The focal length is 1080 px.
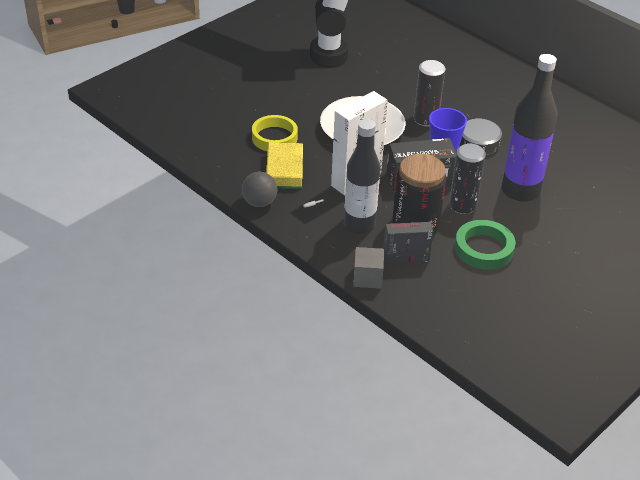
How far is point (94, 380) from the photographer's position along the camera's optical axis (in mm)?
2578

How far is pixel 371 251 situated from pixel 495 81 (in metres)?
0.673

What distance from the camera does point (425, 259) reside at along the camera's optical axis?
195.1 centimetres

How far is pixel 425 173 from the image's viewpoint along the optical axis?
75.66 inches

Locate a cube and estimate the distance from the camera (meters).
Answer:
(368, 267), 1.869 meters

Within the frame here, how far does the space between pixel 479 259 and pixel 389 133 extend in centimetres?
40.7

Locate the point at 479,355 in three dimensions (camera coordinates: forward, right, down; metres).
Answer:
(1.796, 0.265, 0.192)

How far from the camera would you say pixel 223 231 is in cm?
297.2

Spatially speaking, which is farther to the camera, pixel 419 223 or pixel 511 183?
pixel 511 183

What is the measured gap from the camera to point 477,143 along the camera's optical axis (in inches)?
85.13

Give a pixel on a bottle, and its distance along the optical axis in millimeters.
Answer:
[362, 182], 1919 millimeters

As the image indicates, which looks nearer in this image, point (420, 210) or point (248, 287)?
point (420, 210)

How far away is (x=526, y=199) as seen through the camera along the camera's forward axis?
2.082 meters

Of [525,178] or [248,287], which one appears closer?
[525,178]

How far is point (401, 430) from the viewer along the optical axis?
249.7cm

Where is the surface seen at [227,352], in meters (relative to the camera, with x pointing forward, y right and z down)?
(2.654, -0.227, 0.276)

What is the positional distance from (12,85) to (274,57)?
134.8 cm

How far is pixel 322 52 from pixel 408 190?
0.579 m

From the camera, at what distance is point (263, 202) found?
2017 mm
